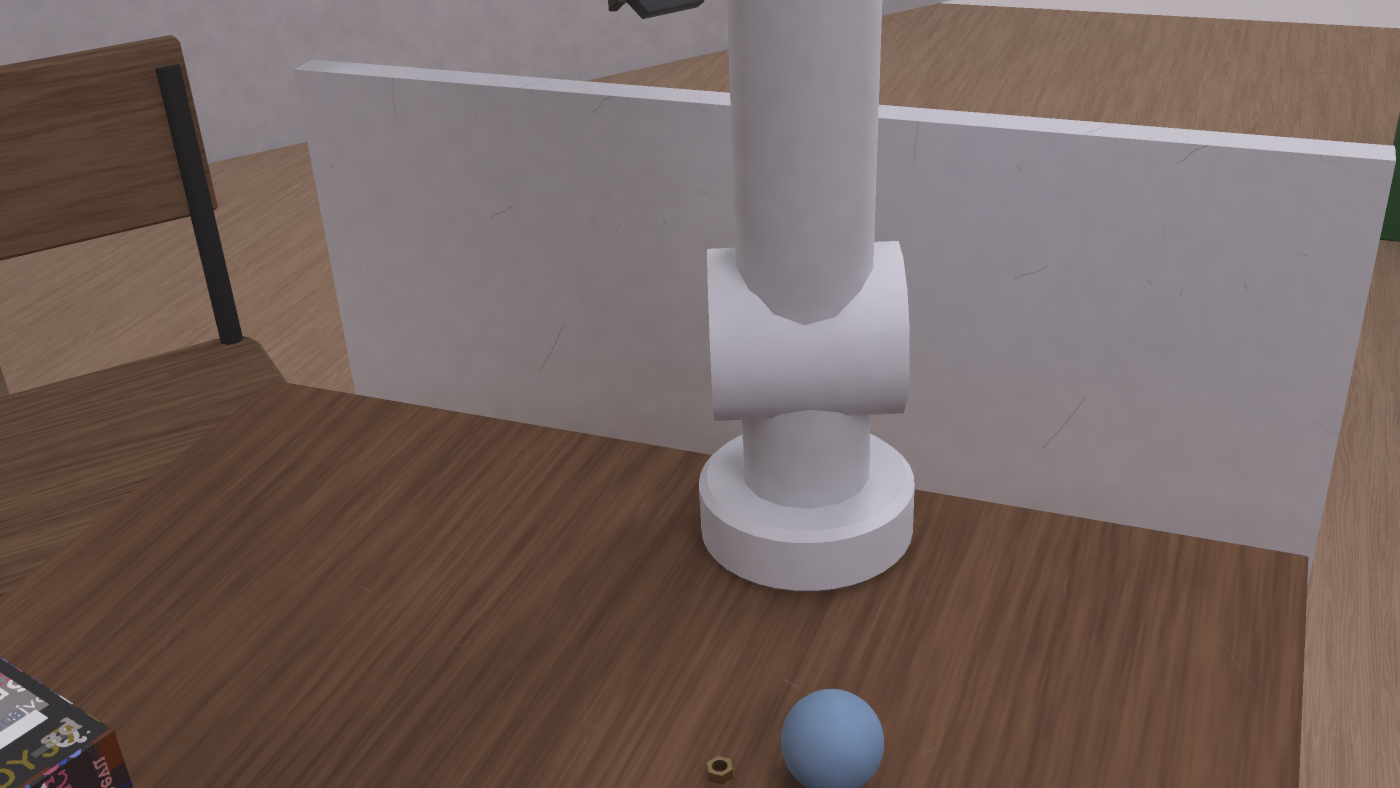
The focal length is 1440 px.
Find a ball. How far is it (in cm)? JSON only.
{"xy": [832, 740], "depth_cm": 53.9}
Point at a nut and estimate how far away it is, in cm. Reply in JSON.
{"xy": [718, 765], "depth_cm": 57.4}
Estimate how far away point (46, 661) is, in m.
0.652
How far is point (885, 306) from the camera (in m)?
0.617
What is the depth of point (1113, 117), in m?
3.734
